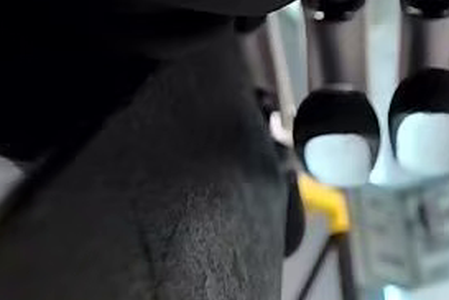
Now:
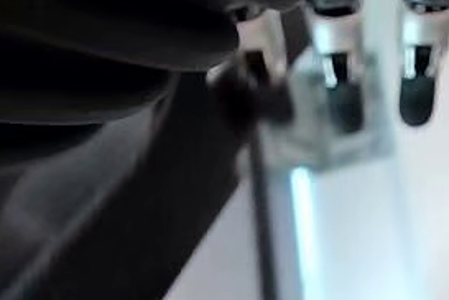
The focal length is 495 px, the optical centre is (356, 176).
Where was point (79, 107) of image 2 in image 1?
on the gripper
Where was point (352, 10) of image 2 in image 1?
on the gripper
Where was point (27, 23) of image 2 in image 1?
on the gripper
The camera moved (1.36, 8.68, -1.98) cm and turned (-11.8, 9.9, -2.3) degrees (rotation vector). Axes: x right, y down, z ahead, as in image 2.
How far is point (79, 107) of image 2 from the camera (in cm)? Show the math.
Match in image 1: it moves with the camera, so can't triangulate
Estimated depth ≈ 6.5 cm
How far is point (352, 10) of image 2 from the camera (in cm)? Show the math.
Match in image 1: it moves with the camera, so can't triangulate
Estimated depth ≈ 11.0 cm
